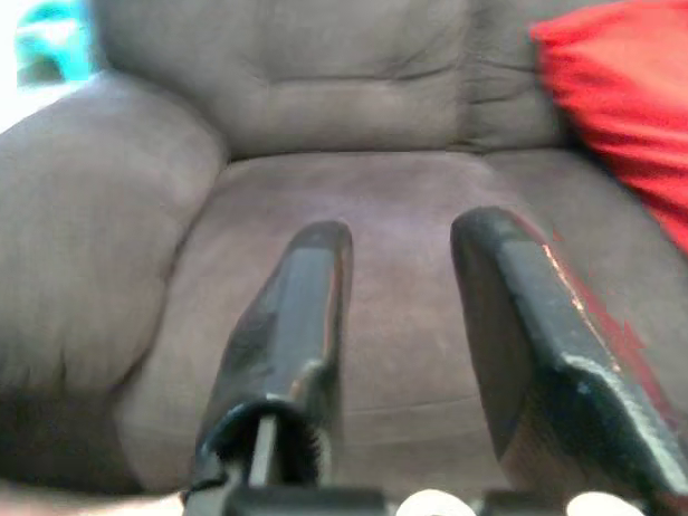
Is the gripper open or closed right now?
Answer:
The gripper is open, with a clear gap between its two fingers.
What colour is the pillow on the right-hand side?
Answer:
Bright red.
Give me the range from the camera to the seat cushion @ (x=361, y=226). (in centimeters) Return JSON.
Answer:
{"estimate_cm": 55.7}
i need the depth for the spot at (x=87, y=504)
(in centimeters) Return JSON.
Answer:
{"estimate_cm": 44.9}
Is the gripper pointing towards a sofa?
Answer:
Yes, it is pointing towards a sofa.
